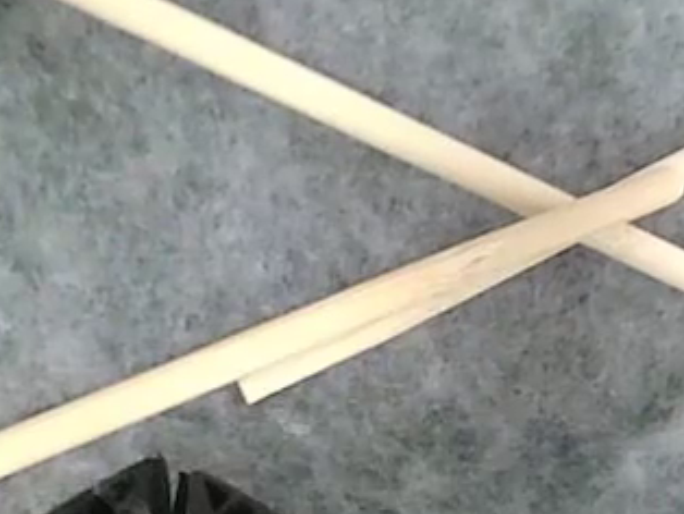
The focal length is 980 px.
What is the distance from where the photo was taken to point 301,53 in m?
0.147

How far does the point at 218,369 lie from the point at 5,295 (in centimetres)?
3.1

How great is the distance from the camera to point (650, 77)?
6.60 inches

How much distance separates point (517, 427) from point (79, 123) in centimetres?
8.2

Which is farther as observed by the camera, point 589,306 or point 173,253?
point 589,306

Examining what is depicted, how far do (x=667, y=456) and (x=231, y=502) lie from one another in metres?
0.082

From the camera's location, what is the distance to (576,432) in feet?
0.528

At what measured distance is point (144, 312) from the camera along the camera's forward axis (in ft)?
0.450

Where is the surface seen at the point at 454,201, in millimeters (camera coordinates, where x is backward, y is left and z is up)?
(-155, -17, 8)

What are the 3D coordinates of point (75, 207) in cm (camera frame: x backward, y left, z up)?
(-13.4, 3.7, 0.7)

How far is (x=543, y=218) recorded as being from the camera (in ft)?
0.511

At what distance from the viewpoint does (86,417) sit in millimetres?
132

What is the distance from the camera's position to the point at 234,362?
140 mm

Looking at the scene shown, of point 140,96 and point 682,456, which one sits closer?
point 140,96

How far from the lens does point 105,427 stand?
13.3 cm

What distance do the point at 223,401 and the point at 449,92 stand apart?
5.9cm

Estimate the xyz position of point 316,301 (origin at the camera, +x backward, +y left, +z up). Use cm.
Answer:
(-14.6, 0.4, -0.7)

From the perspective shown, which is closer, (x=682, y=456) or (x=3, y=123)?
(x=3, y=123)

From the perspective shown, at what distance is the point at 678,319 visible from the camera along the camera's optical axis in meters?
0.168

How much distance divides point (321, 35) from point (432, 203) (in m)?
0.030

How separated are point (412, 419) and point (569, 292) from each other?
3.4 centimetres
